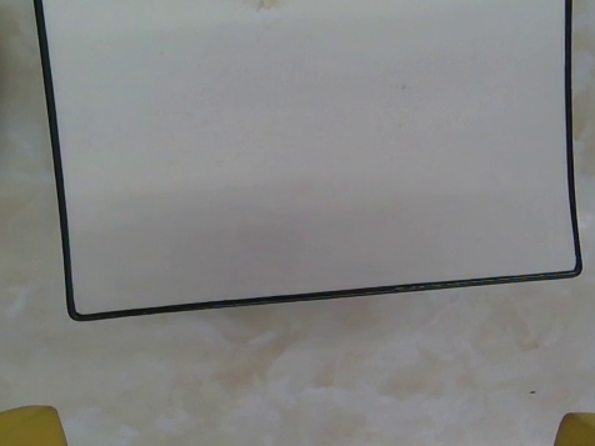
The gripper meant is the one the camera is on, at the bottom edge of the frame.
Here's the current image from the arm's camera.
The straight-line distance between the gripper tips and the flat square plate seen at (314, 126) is 14.1 cm.
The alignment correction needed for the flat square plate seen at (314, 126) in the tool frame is 0.2 cm right and 3.0 cm up.
